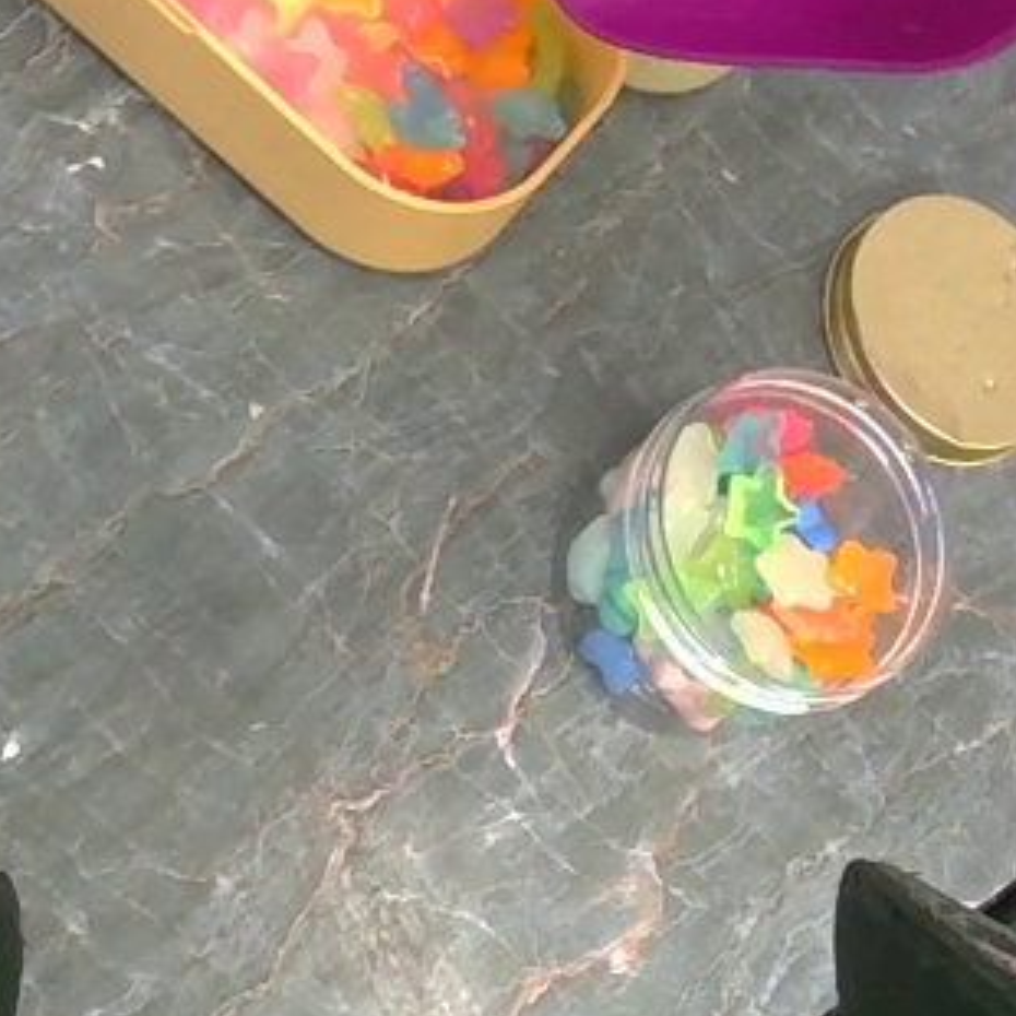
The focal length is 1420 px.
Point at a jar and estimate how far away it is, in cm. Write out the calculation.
Position in the image: (758, 552)
Endpoints: (567, 579), (939, 516)
Apparent size = √((939 - 567)² + (579 - 516)²) = 377 px
Physical size ≈ 9.3 cm
Distance = focal length · physical size / apparent size = 1420 · 9.3 / 377 = 35.0 cm
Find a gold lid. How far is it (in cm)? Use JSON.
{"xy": [942, 299], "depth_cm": 42.6}
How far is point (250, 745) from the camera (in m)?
0.346
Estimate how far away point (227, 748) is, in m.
0.344
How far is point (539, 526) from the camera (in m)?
0.382
